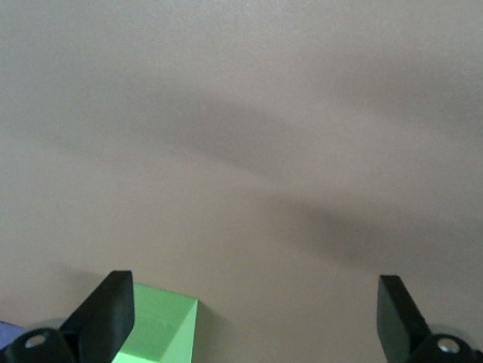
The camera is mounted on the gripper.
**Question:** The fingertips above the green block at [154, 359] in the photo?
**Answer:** Yes.

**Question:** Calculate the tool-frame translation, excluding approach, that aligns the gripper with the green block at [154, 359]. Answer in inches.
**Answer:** 2.5 inches to the left, 2.9 inches down.

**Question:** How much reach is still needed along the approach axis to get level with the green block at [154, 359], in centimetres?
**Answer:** 6.9 centimetres.

